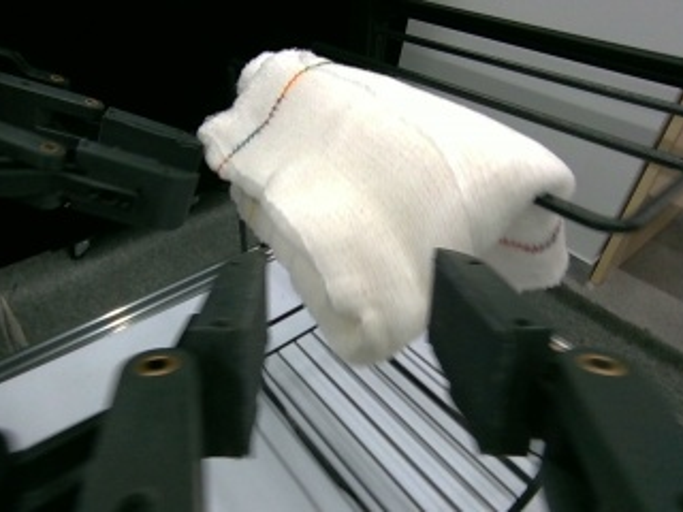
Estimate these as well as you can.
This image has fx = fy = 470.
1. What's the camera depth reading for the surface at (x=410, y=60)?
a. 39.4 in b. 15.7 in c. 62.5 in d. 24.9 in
c. 62.5 in
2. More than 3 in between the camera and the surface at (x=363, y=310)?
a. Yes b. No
a. Yes
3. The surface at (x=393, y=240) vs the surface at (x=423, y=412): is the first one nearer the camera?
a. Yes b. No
a. Yes
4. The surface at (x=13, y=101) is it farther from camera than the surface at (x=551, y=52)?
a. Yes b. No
b. No
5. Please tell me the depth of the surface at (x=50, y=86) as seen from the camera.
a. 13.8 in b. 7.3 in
b. 7.3 in
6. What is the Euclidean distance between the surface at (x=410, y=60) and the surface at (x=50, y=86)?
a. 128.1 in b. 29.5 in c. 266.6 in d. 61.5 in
d. 61.5 in
